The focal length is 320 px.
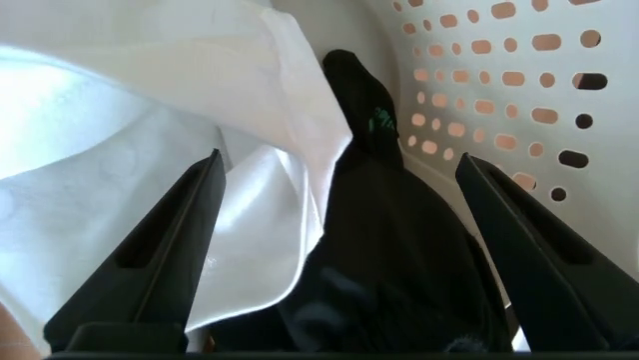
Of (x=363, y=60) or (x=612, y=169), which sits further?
(x=363, y=60)

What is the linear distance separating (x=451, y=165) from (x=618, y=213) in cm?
17.3

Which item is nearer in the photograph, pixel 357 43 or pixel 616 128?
pixel 616 128

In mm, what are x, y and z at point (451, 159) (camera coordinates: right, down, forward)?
(172, -28, 416)

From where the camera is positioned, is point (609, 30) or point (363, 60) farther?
point (363, 60)

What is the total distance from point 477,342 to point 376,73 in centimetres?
37.9

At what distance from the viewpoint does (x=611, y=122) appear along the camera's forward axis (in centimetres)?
26.9

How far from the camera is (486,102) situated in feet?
1.199

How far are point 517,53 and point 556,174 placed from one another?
0.123m

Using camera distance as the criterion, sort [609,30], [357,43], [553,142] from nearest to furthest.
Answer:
1. [609,30]
2. [553,142]
3. [357,43]

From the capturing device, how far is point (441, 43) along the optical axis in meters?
0.381

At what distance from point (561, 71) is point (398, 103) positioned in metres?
0.227

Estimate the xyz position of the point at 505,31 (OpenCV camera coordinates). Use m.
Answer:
(0.181, -0.144, 0.309)

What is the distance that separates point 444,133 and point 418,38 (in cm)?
12.5

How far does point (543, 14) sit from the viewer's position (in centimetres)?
27.3

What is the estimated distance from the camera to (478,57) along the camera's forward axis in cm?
35.0

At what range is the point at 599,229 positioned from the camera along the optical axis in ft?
0.914

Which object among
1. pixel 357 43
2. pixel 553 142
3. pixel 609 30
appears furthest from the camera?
pixel 357 43

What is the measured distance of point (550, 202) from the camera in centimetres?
31.2

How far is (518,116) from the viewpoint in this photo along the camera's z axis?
33.7cm

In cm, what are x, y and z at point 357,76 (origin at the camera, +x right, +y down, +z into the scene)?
(5.8, -15.1, 46.6)

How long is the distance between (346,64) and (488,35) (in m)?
0.190

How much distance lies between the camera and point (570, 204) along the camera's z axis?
29.9 centimetres
